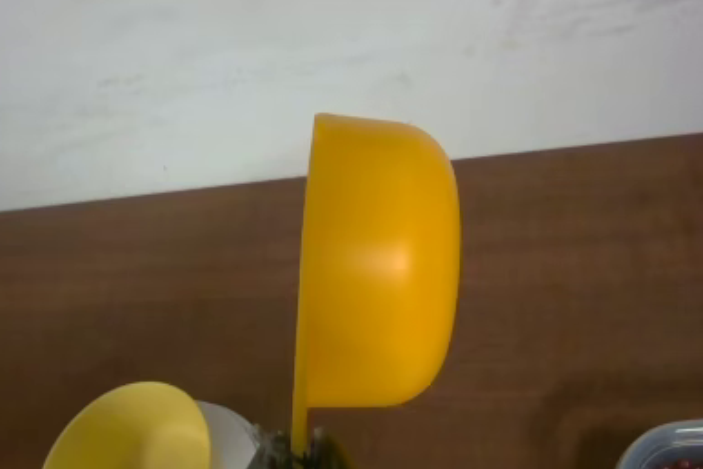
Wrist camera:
### How much is the width of the smooth orange-yellow plastic scoop located at (380, 220) in centimeters?
2.8 cm.

### Longest side of the smooth orange-yellow plastic scoop located at (380, 220) — how long in centimeters?
5.3 cm.

